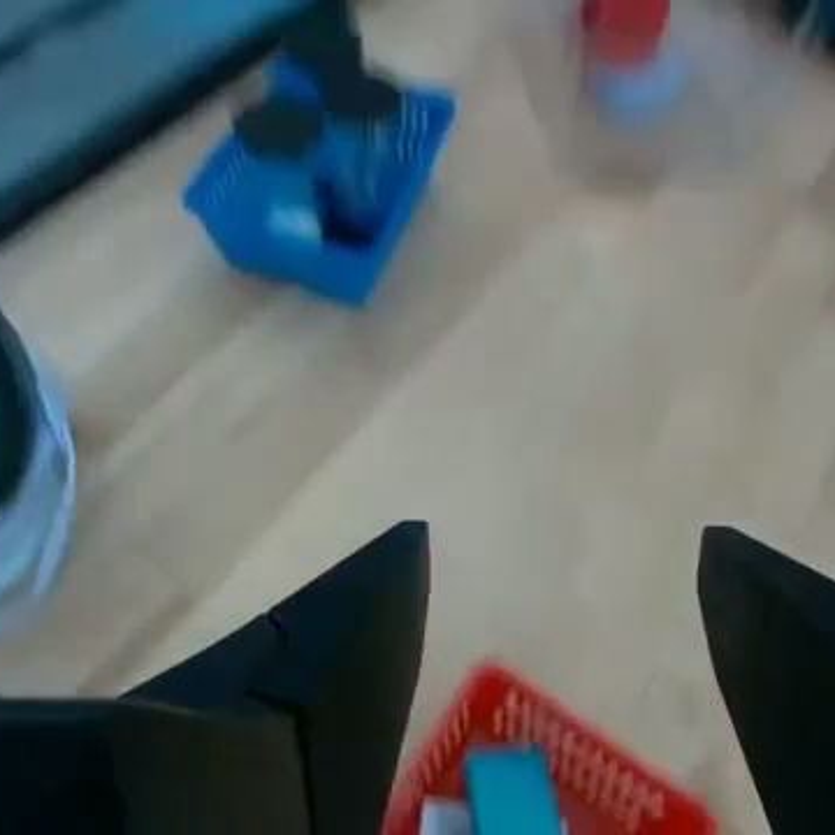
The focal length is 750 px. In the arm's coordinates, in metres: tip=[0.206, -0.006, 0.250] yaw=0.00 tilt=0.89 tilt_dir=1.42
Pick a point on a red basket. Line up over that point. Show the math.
Red basket: at (615, 799)
Going straight down, the gripper lands at: (407, 765)
Gap right in the image ≈ 0.088 m
Gap up in the image ≈ -0.015 m
Image right, in the arm's axes = (cos(yaw), sin(yaw)) = (cos(0.00), sin(0.00)) = (1.000, 0.000)
Image up, in the arm's axes = (-sin(yaw), cos(yaw)) = (0.000, 1.000)
Move = gap right × image right + gap up × image up = 0.088 × (1.000, 0.000) + (-0.015) × (0.000, 1.000) = (0.088, -0.015) m
Target = tip + move = (0.206, -0.006) + (0.088, -0.015) = (0.294, -0.021) m
Distance to move = √(0.088² + (-0.015)²) = 0.089 m
Lined up already (within 0.02 m)? 0.089 ≥ 0.02, so no
